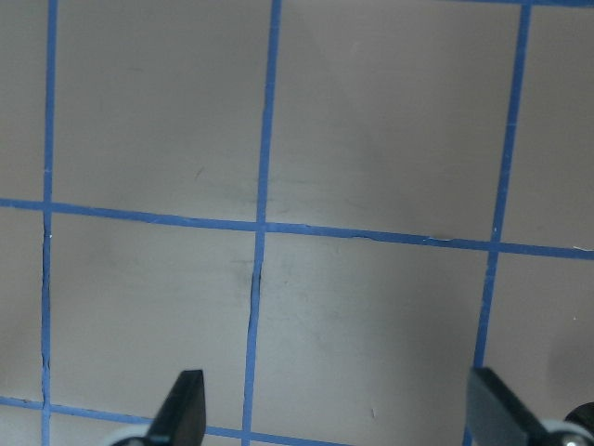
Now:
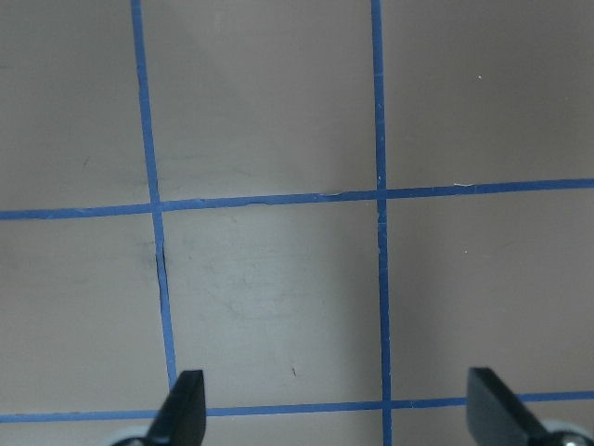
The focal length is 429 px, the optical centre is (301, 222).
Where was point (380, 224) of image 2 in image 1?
[488, 277]
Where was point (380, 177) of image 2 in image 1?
[495, 229]
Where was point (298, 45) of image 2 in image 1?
[431, 85]
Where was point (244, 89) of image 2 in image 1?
[369, 122]
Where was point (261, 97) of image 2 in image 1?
[385, 131]
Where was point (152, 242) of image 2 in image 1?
[251, 261]
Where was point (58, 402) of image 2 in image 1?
[131, 404]
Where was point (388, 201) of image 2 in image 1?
[500, 254]
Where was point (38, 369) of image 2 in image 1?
[117, 368]
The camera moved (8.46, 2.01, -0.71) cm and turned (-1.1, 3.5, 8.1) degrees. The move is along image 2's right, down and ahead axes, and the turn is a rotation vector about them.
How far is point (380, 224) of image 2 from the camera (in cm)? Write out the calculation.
In image 1: (488, 277)
Lens distortion: small
Corrected for the turn = (488, 277) rotated by (1.1, -3.5, -8.1) degrees = (462, 243)
Disparity in x = 462 - 380 = 82 px
Pixels from centre = 462 - 301 = 161 px
Depth = (focal length * move right - pixels from centre * move ahead) / disparity = (429 * 8.46 - 161 * (-0.71)) / 82 = (3629.34 - (-114.31)) / 82 = 3743.65 / 82 = 45.7 cm
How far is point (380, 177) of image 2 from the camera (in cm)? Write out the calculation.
In image 1: (495, 229)
Lens distortion: small
Corrected for the turn = (495, 229) rotated by (1.1, -3.5, -8.1) degrees = (463, 196)
Disparity in x = 463 - 380 = 83 px
Pixels from centre = 463 - 301 = 162 px
Depth = (focal length * move right - pixels from centre * move ahead) / disparity = (429 * 8.46 - 162 * (-0.71)) / 83 = (3629.34 - (-115.02)) / 83 = 3744.36 / 83 = 45.1 cm
